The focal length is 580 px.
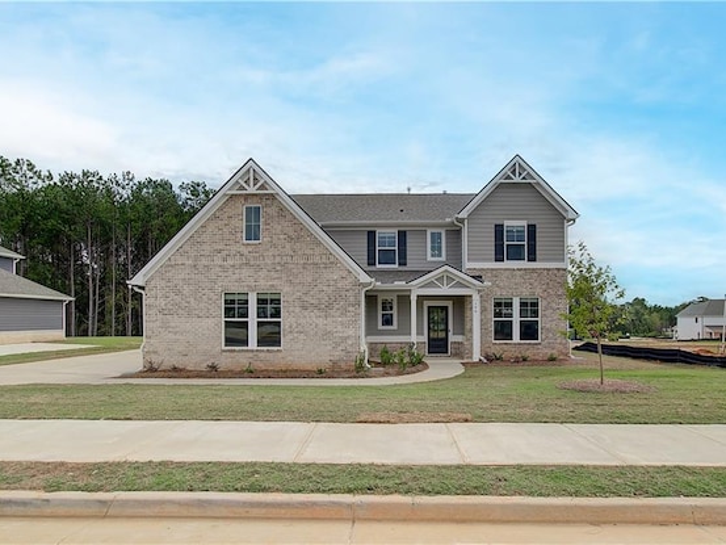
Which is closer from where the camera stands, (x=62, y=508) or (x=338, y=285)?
(x=62, y=508)

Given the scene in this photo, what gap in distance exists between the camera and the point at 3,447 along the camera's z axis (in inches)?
318

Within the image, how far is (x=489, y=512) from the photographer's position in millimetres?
5539

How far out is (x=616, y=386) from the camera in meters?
13.2

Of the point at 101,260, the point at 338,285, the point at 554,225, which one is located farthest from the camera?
the point at 101,260

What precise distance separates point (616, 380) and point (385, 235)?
39.7 ft

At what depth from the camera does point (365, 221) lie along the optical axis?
24.2m

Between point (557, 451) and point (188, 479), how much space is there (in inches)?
181

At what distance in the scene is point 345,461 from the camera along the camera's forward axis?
704 centimetres

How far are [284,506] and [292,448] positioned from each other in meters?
2.05

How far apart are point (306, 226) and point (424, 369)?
6.04 meters

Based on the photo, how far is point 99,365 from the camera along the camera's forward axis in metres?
22.3

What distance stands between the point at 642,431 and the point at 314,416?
524 cm

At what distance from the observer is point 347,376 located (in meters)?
17.3

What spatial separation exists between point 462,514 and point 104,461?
14.5 ft

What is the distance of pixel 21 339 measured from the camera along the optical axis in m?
39.8

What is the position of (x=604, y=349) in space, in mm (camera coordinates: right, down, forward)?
(11948, 3830, 28361)

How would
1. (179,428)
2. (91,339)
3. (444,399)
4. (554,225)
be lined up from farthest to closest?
(91,339) > (554,225) > (444,399) > (179,428)

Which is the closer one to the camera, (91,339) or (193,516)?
(193,516)

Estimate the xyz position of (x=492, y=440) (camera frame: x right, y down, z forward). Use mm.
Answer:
(1835, 2371, 8130)

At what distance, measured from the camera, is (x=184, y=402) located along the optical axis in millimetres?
11699

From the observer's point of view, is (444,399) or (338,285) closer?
(444,399)

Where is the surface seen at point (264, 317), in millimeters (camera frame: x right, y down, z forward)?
(-3164, 1438, 18738)
